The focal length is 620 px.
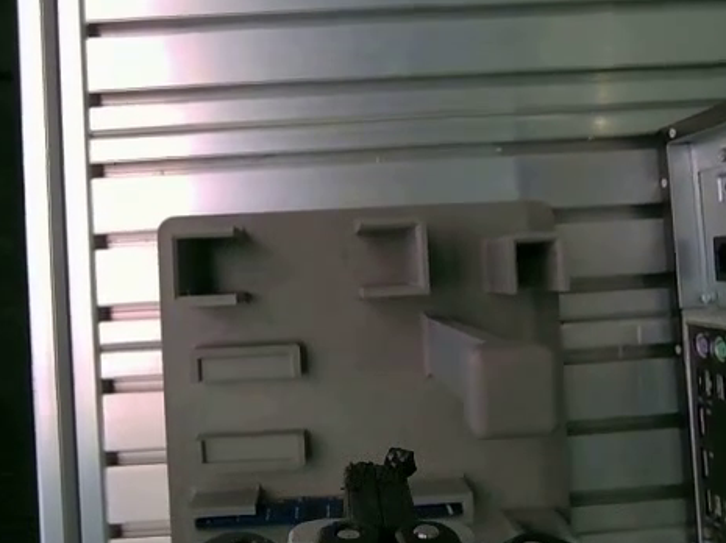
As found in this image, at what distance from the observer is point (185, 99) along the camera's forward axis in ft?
1.111

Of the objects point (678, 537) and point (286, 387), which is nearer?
point (286, 387)

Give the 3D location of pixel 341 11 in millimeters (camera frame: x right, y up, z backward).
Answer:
(-13, 147, -344)

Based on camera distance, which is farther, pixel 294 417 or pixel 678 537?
pixel 678 537

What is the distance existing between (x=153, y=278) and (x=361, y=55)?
0.170 meters

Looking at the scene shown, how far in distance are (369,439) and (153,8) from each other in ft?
0.879

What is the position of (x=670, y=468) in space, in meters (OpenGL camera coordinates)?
(0.173, -0.111, -0.357)

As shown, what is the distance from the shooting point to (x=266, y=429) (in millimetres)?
334

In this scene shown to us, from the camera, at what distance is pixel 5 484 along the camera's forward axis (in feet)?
3.702

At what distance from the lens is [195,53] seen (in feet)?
1.110

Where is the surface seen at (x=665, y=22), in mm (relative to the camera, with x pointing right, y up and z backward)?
(174, 144, -355)

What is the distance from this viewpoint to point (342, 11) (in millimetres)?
344

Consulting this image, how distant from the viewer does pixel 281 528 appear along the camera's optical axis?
0.314m

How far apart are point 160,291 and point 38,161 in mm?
100

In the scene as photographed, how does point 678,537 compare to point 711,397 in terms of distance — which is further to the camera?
point 678,537

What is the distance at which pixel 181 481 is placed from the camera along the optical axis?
332 millimetres

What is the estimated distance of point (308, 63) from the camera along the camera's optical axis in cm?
34.2

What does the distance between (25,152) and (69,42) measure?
6.6cm

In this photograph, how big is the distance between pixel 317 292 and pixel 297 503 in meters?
0.112

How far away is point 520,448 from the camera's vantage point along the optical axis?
34.5cm

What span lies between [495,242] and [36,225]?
0.818 ft
